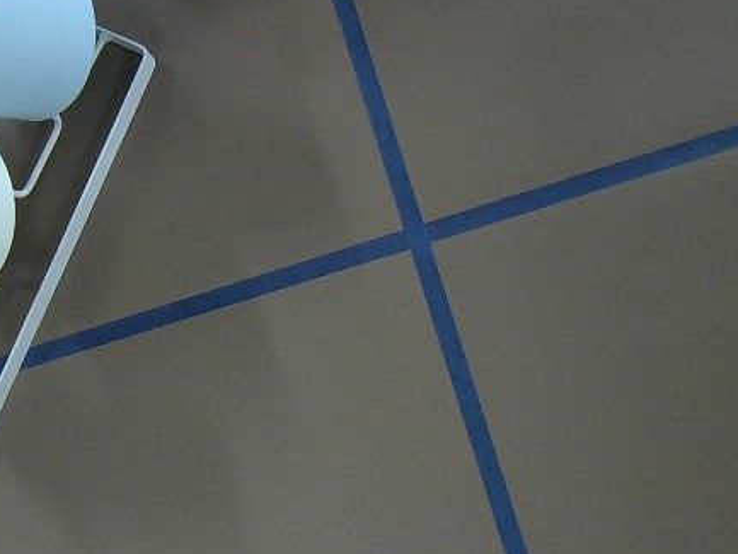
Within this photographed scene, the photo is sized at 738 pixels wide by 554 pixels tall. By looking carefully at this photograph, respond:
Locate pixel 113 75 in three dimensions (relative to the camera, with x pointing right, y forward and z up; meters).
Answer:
(-0.127, 0.390, 0.100)

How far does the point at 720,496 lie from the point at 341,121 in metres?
0.245

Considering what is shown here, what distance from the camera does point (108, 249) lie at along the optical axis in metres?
0.386

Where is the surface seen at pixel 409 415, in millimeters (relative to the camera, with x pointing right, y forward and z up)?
(19, 373, -65)

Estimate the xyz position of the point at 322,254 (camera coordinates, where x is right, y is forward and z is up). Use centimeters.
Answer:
(-2.2, 38.1, 1.1)

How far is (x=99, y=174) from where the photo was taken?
1.265 feet

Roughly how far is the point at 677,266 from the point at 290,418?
7.57 inches

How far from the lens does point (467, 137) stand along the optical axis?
0.384 m

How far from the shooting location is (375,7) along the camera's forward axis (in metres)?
0.391

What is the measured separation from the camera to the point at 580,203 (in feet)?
1.242

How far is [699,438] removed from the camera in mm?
367

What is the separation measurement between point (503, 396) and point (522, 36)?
0.170 metres

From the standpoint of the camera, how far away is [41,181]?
0.388 m

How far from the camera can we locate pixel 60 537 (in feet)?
1.227

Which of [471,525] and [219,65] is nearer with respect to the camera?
[471,525]

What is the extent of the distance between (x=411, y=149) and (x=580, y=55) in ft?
0.295

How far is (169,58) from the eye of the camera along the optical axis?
1.290 ft

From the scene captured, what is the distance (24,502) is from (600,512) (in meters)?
0.275

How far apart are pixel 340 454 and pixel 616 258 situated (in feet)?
0.517
